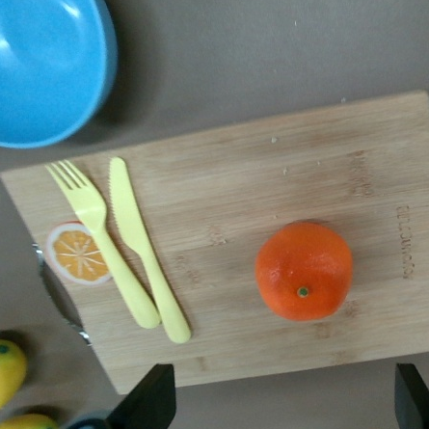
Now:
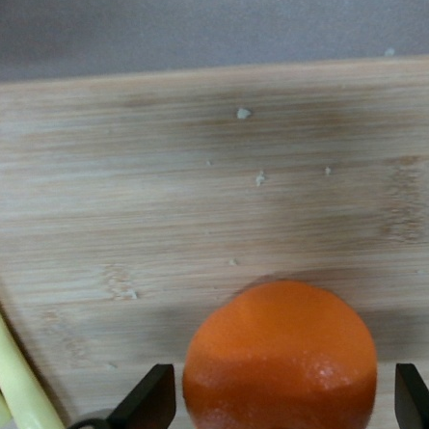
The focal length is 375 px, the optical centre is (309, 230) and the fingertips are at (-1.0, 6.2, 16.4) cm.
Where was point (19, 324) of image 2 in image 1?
[164, 264]
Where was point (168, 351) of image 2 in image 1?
[243, 274]
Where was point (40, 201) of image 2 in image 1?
[176, 195]
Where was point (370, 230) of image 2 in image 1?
[345, 192]
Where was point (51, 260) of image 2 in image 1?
[181, 226]
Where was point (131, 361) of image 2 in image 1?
[223, 282]
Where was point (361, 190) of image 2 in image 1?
[337, 171]
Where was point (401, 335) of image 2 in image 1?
[372, 251]
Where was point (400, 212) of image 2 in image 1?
[359, 180]
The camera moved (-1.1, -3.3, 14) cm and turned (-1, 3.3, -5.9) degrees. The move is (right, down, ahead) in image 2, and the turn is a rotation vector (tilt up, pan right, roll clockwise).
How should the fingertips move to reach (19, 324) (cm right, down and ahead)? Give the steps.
Same point in image 1: (164, 264)
Lens distortion: small
Corrected for the turn = (164, 264) rotated by (1, -3.3, 5.9) degrees = (136, 242)
Disparity in x = 136 - 19 = 117 px
Pixels from centre = 136 - 309 = -173 px
Depth = (focal length * move right - pixels from centre * move ahead) / disparity = (375 * (-1.1) - (-173) * 14) / 117 = (-412.5 - (-2422)) / 117 = 2009.5 / 117 = 17.2 cm
Right of the camera: about -13.5 cm
Down from the camera: about 4.4 cm
Offset = (right, down, depth) - fingertips = (-13.5, 4.4, 17.2) - (-1.0, 6.2, 16.4) = (-12.5, -1.8, 0.8) cm
Between the fingers? no
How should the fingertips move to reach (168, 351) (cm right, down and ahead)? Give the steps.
Same point in image 1: (243, 274)
Lens distortion: small
Corrected for the turn = (243, 274) rotated by (1, -3.3, 5.9) degrees = (217, 260)
Disparity in y = 260 - 351 = -91 px
Pixels from centre = 260 - 230 = 30 px
Depth = (focal length * move down - pixels from centre * move ahead) / disparity = (375 * (-3.3) - 30 * 14) / (-91) = (-1237.5 - 420) / (-91) = -1657.5 / (-91) = 18.2 cm
Right of the camera = (x - centre x) * depth / focal length = (168 - 309) * 18.2 / 375 = -6.8 cm
Down from the camera = (y - centre y) * depth / focal length = (351 - 230) * 18.2 / 375 = 5.9 cm
Offset = (right, down, depth) - fingertips = (-6.8, 5.9, 18.2) - (-1.0, 6.2, 16.4) = (-5.8, -0.3, 1.8) cm
Between the fingers? no
